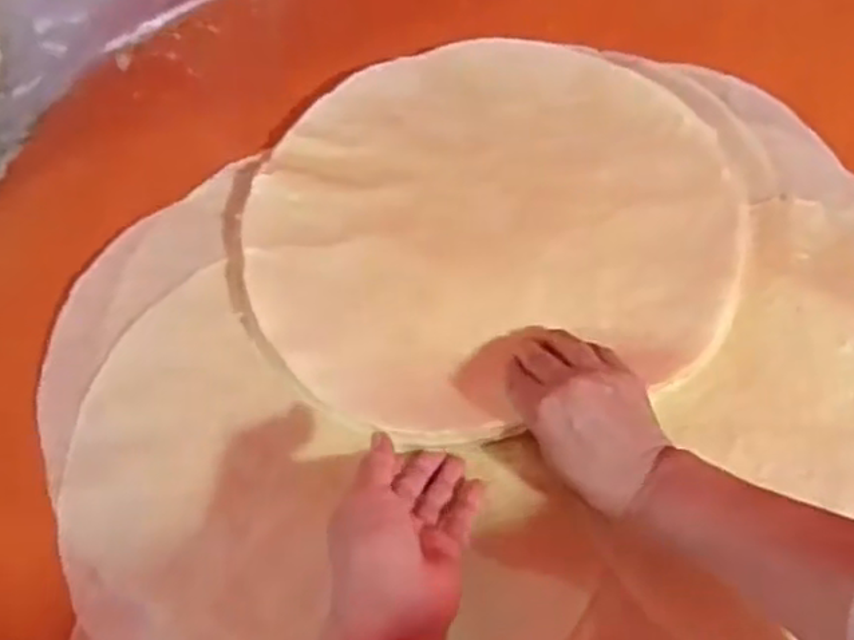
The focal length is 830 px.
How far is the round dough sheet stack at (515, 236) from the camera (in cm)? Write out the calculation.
Endpoints: (239, 236), (751, 236)
Real span: about 40.1 cm
Span in pixels = 751 - 239 = 512 px
Distance = focal length * real span / span in pixels = 830 * 40.1 / 512 = 65.0 cm
